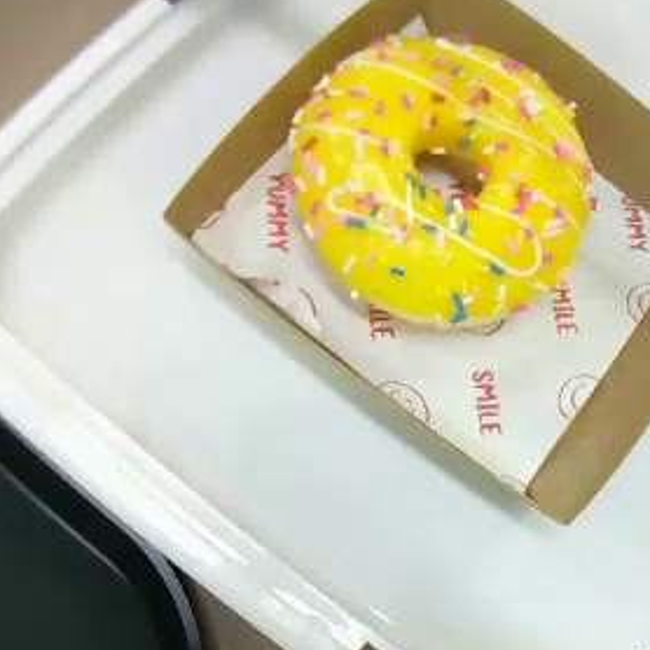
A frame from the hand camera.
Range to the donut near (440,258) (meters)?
0.232 meters
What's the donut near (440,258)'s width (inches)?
3.5 inches
